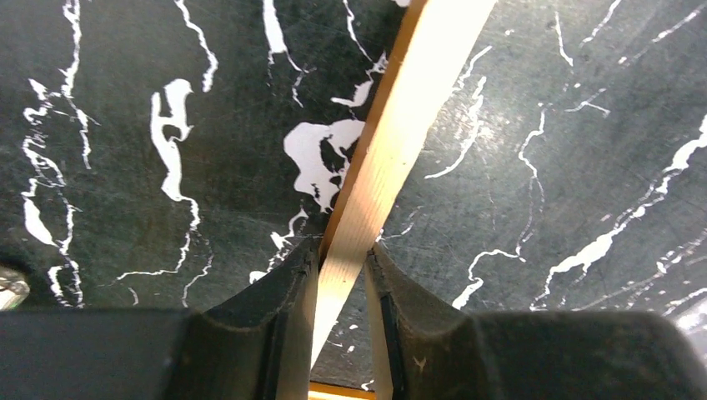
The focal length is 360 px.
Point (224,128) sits twelve centimetres from the camera.
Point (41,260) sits seventeen centimetres from the camera.
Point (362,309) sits nineteen centimetres from the camera.
